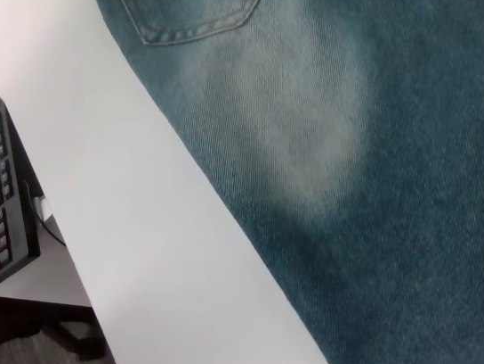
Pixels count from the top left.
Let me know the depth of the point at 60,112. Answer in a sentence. That's 0.367 m.
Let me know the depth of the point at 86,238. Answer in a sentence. That's 0.320 m.
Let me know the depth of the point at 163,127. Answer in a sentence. That's 0.313 m.
